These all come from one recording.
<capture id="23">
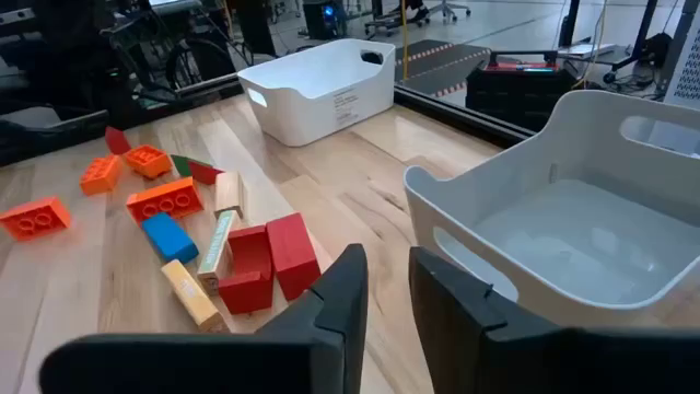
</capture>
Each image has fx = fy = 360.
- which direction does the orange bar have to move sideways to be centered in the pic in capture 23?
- Right
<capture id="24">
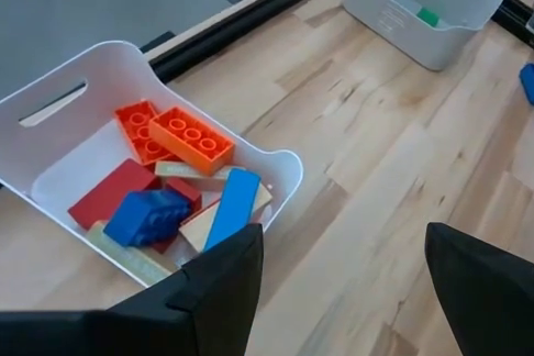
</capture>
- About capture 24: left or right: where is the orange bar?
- Left
